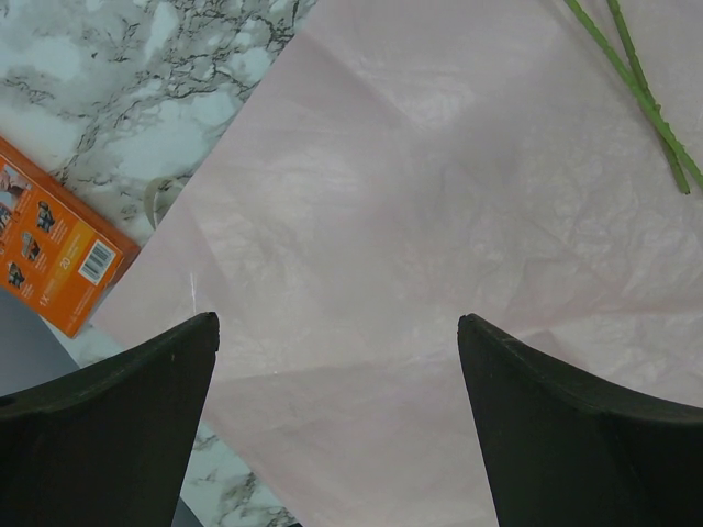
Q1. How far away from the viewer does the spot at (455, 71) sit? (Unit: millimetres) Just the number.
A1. 283

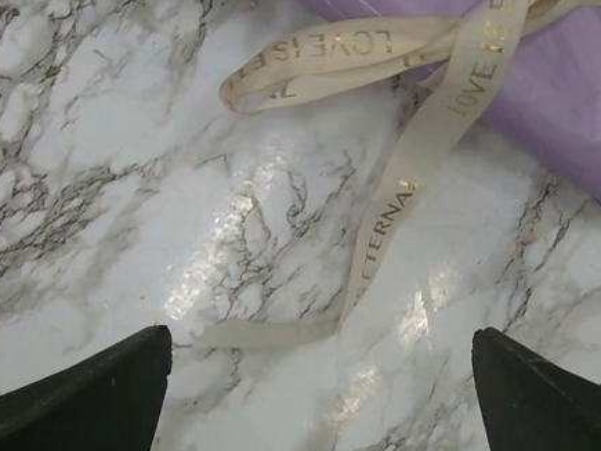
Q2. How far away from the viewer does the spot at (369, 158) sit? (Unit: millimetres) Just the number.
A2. 291

